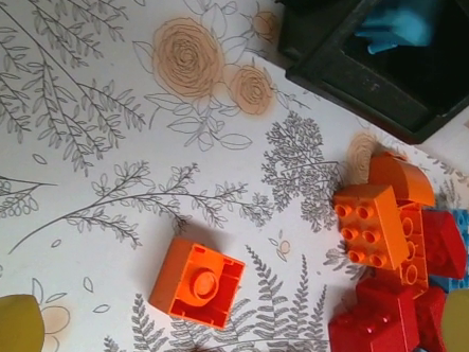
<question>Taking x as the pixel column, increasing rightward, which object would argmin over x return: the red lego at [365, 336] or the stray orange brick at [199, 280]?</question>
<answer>the stray orange brick</answer>
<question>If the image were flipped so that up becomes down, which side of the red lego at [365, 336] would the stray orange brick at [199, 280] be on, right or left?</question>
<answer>left</answer>
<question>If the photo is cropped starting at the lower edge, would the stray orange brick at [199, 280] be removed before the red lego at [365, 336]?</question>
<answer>no</answer>
